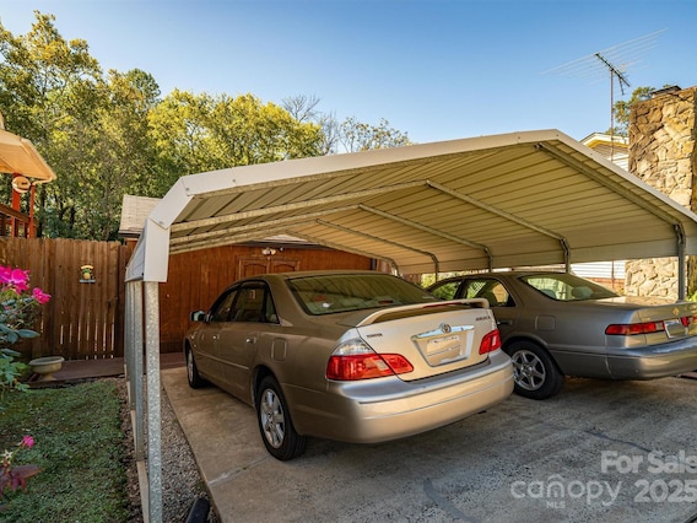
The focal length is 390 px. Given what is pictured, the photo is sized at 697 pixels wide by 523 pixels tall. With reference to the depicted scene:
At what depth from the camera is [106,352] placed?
7454 mm

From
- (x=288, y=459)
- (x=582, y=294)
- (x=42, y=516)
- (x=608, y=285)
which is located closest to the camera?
(x=42, y=516)

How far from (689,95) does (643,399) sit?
12270 mm

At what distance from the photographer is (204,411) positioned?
451cm

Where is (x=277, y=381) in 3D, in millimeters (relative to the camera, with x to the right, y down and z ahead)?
(-594, 1001, 3258)

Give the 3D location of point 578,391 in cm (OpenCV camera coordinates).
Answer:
(285, 161, 497)

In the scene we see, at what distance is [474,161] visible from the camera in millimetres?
4234

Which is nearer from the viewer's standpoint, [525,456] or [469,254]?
[525,456]

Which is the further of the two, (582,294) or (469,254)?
(469,254)

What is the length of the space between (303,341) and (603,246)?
5883 mm

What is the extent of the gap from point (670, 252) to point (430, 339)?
5.17 meters

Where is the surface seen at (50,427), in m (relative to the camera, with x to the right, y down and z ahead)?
(-3.09, 1.73, 3.96)

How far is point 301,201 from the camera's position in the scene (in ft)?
13.0

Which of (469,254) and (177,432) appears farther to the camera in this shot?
(469,254)

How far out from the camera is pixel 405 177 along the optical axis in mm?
4267

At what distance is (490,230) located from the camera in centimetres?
683

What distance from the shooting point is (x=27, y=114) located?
19.3m

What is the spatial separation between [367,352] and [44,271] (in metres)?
7.05

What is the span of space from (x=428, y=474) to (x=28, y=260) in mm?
7482

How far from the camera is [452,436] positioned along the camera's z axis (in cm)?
365

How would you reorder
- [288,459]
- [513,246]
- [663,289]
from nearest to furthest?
[288,459]
[513,246]
[663,289]

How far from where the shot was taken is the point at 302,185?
126 inches

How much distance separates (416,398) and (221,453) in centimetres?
190
